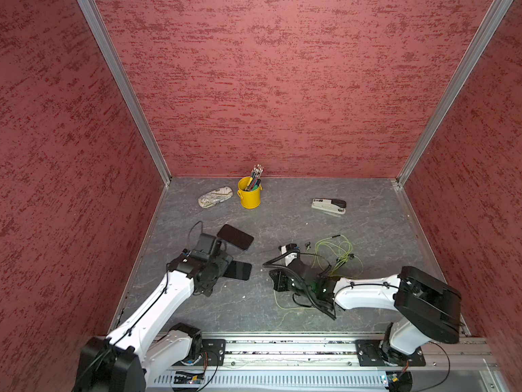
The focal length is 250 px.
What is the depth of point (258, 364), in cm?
74.5
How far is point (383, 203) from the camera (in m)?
1.153
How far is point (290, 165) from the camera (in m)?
1.208
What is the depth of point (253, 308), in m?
0.844
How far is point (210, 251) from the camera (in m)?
0.668
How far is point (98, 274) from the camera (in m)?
0.787
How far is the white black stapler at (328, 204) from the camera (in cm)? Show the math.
Real size ~ 14.9 cm
Edge pixels: (312, 201), (345, 208)
Size in pixels = sqrt((345 - 312)**2 + (208 - 201)**2) = 34 px
Depth = focal length * real size / size in pixels = 250 * 14.9 / 34 = 109.6 cm
